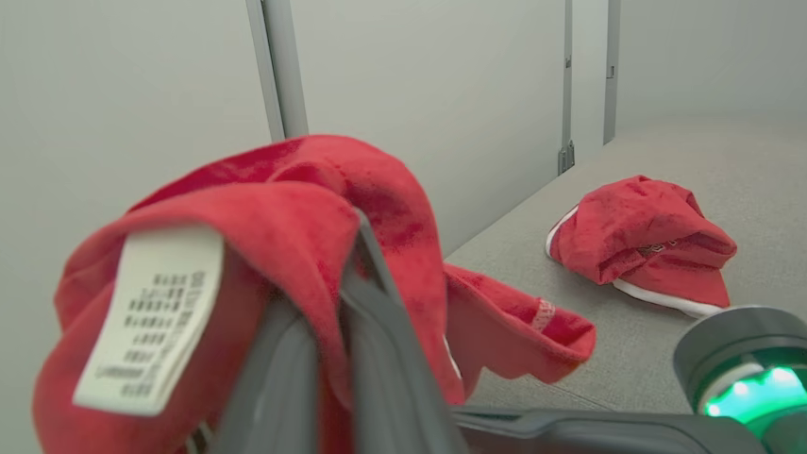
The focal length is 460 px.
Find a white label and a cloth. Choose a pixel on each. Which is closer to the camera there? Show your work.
White label: pixel (170, 264), depth ~ 8.3 cm
Cloth: pixel (635, 239), depth ~ 42.6 cm
Depths: 8.3 < 42.6
Closer: white label
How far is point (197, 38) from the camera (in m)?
0.60
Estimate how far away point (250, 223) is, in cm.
7.7
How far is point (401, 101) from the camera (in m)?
0.92
